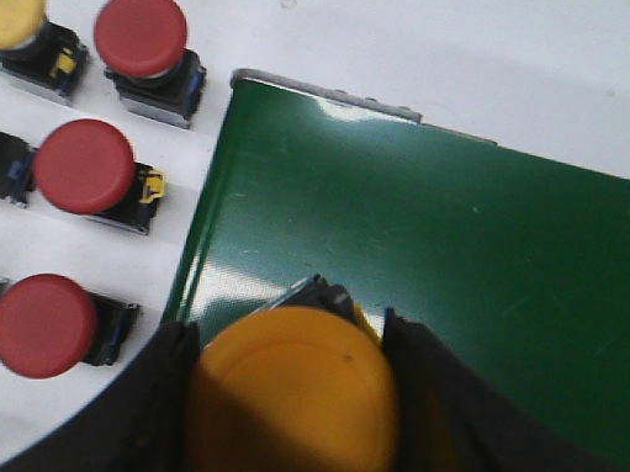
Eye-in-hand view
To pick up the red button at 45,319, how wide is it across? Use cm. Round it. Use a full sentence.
The width across the red button at 45,319 works out to 4 centimetres.
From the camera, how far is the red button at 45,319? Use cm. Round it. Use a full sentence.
From the look of it, the red button at 45,319 is 22 centimetres from the camera.
